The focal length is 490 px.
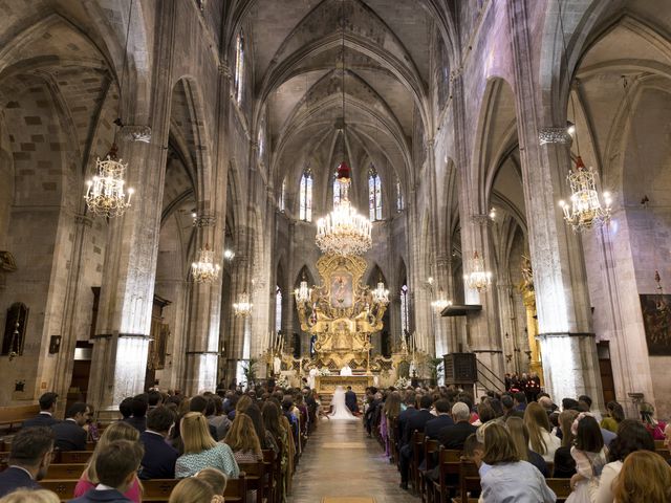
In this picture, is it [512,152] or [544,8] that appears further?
[512,152]

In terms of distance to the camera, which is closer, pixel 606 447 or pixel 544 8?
pixel 606 447

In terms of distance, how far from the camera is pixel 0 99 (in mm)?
15008

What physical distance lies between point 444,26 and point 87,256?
16.1 metres

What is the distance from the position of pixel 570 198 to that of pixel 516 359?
63.7 feet

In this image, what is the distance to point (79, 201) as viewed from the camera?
16969 millimetres

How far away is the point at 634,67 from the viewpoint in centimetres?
1503

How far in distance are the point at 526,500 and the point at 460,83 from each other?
17.8 metres

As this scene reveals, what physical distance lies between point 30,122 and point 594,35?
16837 millimetres

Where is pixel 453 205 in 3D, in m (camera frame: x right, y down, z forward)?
(5.73, -2.21, 24.03)

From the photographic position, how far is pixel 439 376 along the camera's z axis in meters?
19.3

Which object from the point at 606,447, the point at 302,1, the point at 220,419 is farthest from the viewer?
the point at 302,1

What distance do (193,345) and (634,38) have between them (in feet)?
52.1

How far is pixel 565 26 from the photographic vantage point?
36.1 ft

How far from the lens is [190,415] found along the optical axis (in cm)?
401

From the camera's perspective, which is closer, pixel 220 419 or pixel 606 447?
pixel 606 447

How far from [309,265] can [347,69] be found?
45.3 ft

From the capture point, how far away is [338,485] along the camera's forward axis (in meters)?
7.66

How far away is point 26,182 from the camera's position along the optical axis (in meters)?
16.4

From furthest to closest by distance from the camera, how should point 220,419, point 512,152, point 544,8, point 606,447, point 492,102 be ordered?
point 512,152, point 492,102, point 544,8, point 220,419, point 606,447

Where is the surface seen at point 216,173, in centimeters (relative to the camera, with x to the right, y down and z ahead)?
(-409, -269, 1703)

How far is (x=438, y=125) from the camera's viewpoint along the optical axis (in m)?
23.2

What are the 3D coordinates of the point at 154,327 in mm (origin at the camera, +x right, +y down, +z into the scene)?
(-8136, 3420, 22266)
